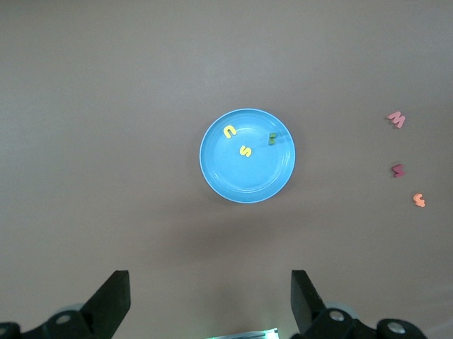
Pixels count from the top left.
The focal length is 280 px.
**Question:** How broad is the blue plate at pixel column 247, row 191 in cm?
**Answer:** 19.8

